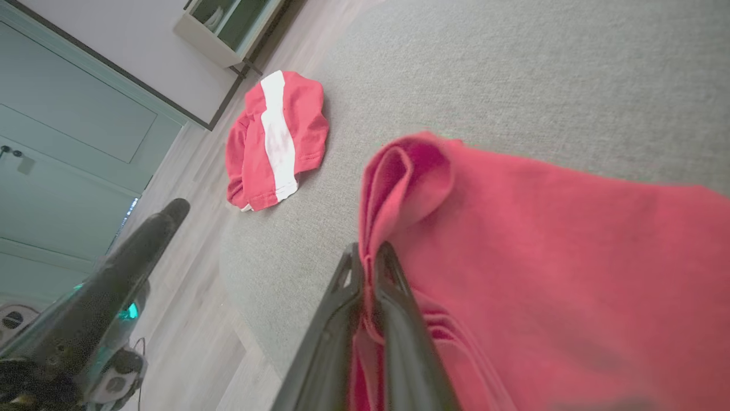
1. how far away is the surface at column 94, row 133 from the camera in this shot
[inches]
It's 90.7 in away.
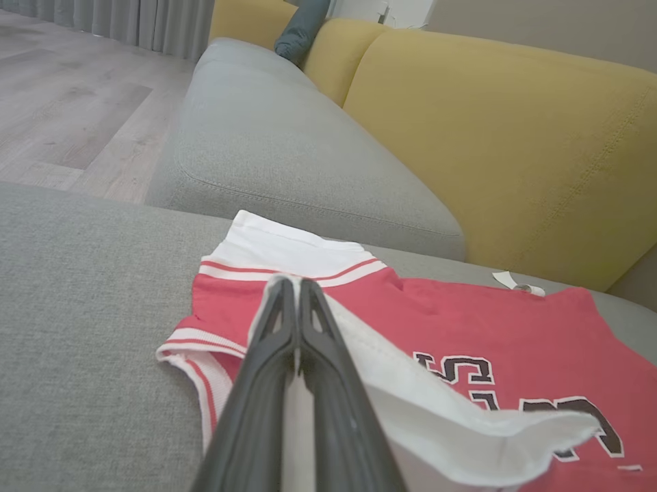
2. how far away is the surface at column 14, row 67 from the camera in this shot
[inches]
It's 57.8 in away.
